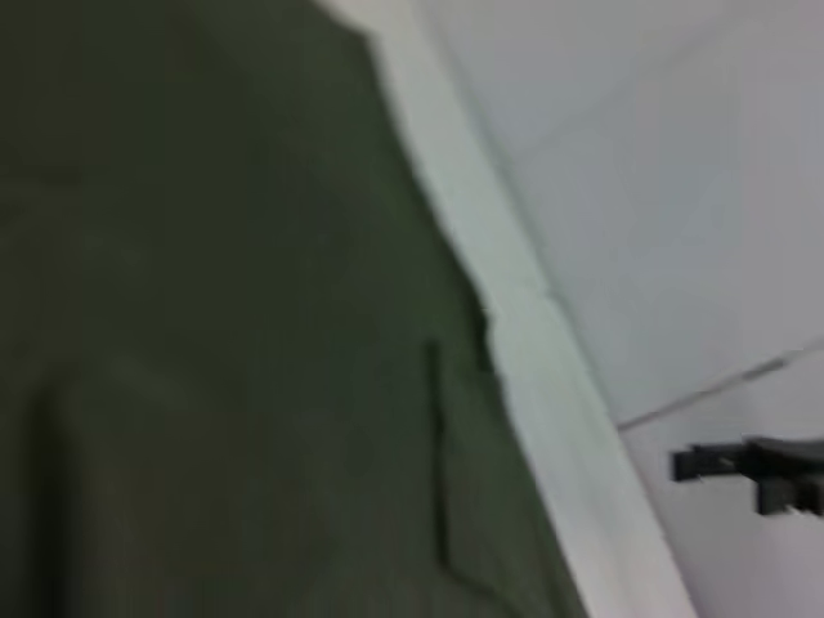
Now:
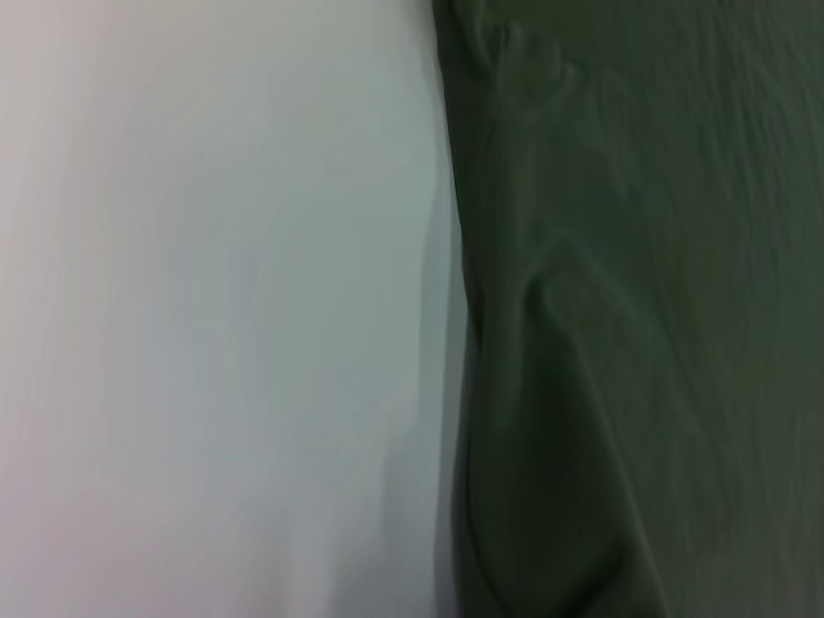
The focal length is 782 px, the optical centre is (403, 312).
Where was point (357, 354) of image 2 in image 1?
out of view
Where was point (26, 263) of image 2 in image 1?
out of view
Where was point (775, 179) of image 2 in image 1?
[327, 240]
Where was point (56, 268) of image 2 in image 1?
out of view
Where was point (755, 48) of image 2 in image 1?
[288, 127]
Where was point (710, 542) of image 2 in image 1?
[293, 594]
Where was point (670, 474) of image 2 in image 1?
[237, 545]
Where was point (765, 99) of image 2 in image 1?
[306, 171]
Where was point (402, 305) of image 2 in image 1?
out of view
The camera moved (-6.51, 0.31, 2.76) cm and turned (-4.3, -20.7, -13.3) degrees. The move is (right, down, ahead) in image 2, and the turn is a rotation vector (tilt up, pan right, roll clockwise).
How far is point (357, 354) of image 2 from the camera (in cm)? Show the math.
Match in image 1: out of view, so can't triangulate
Depth: about 19.5 cm
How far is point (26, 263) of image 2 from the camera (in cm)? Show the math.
Match in image 1: out of view, so can't triangulate
Depth: about 14.4 cm
